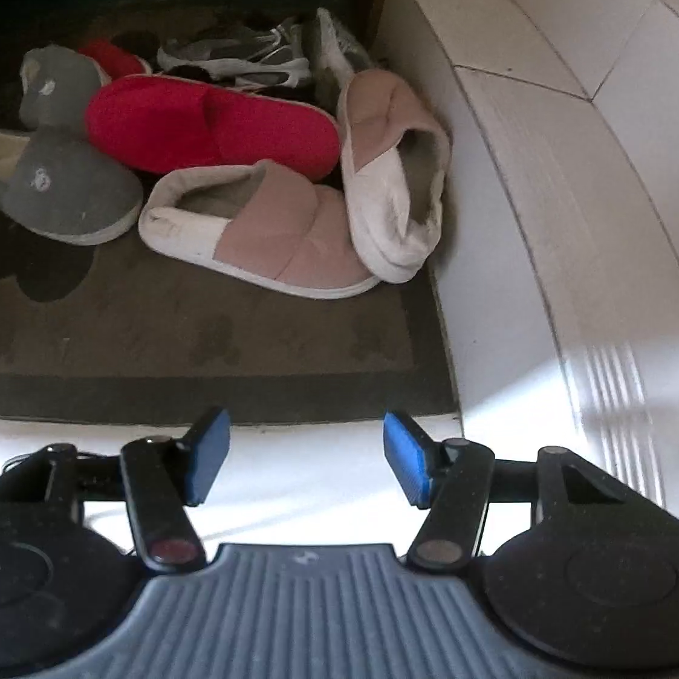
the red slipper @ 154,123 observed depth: 40 centimetres
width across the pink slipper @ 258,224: 12 centimetres
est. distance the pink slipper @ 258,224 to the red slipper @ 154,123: 15 centimetres
